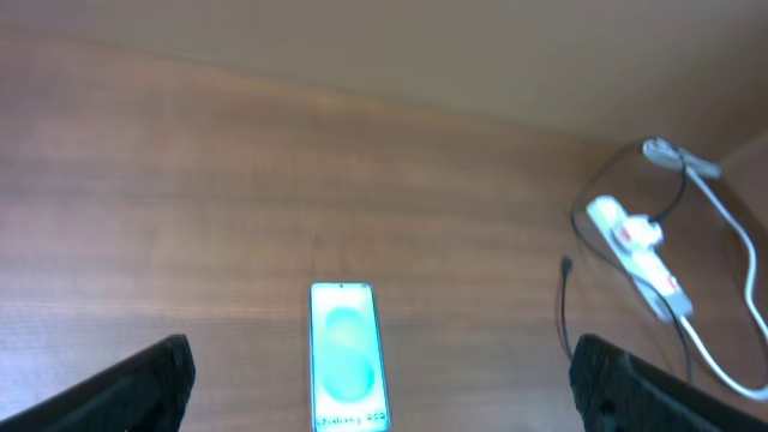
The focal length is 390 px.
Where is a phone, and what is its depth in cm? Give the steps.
Location: (351, 406)
Edges: (309, 358), (380, 355)
Size in pixels = sqrt((380 - 309)^2 + (358 - 355)^2) = 71 px
True size ≈ 7.0 cm
Depth = focal length * true size / size in pixels = 390 * 7.0 / 71 = 38.5 cm
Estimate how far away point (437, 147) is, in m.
0.625
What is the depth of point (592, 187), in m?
0.697
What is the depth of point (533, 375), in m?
0.436
